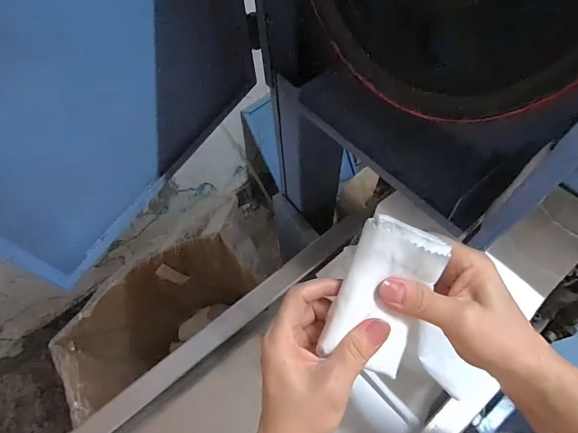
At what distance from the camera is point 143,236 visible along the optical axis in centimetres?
141.0

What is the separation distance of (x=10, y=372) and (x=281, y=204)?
1421 mm

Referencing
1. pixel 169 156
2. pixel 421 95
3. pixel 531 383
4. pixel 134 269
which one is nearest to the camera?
pixel 531 383

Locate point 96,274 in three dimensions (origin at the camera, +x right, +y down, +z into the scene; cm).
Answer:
(-76.0, 23.0, 136.6)

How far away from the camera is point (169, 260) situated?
82.8 cm

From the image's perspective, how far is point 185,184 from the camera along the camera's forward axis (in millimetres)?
1407

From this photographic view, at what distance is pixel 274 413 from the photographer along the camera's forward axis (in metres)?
0.248

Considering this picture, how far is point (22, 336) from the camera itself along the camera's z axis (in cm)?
136.5

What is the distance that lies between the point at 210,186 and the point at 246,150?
23.1cm

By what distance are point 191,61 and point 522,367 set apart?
1.534ft

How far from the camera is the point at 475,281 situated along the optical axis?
256mm

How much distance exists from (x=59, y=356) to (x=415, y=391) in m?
0.661

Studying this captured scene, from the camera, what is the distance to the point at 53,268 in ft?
1.229

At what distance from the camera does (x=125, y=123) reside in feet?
1.360

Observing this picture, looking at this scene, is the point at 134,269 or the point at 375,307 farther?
the point at 134,269

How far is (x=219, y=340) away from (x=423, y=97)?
0.411 meters

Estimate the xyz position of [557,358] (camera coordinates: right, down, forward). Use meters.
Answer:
(0.193, 0.102, 0.248)

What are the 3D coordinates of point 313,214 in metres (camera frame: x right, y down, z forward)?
(0.057, -0.004, 0.804)

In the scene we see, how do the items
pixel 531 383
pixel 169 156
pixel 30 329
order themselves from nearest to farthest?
pixel 531 383 → pixel 169 156 → pixel 30 329

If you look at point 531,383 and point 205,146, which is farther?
point 205,146

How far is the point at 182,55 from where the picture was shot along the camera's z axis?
0.433 meters

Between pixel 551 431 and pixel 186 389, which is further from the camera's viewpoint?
pixel 186 389

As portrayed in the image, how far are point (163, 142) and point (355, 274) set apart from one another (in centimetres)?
32.1
